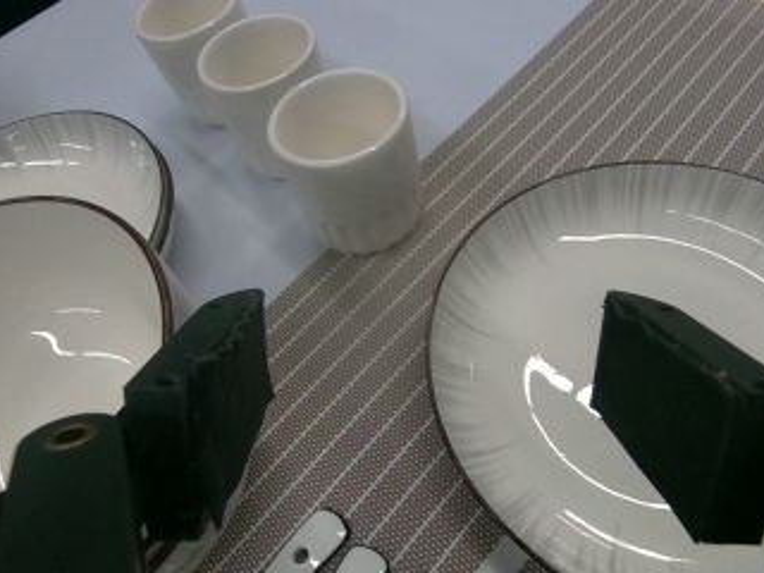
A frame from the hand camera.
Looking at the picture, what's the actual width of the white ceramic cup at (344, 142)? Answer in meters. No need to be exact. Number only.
0.06
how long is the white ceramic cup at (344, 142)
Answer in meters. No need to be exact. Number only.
0.09
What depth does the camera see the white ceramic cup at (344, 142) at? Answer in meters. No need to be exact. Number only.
0.27
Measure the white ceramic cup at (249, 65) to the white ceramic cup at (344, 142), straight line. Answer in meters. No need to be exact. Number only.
0.08
